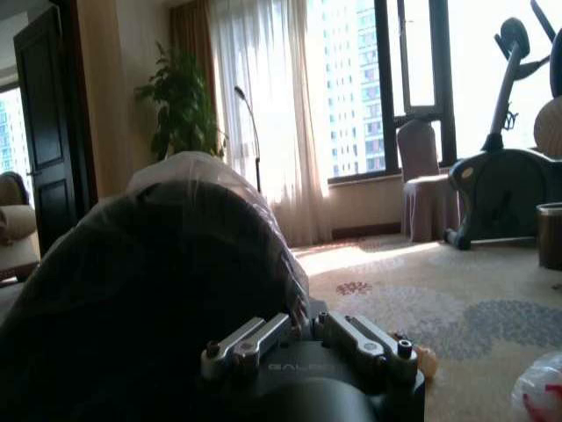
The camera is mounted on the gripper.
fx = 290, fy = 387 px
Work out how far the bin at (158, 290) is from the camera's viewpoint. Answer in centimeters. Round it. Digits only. 20
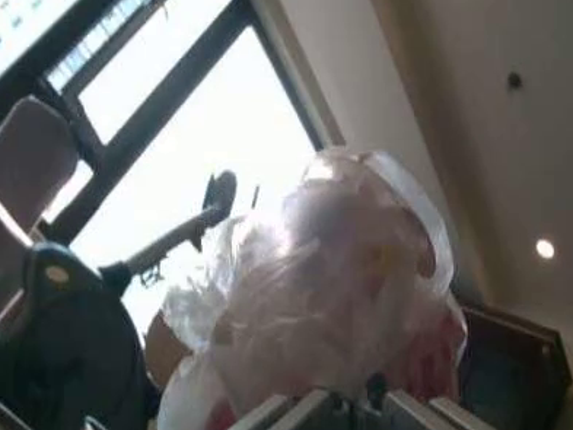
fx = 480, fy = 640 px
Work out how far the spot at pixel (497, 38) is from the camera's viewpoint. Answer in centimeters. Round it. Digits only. 239
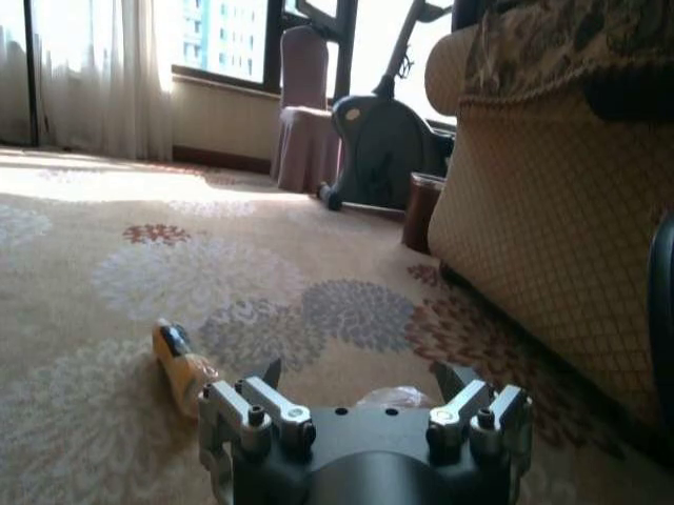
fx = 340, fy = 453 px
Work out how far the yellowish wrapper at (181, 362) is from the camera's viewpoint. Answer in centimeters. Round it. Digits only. 55
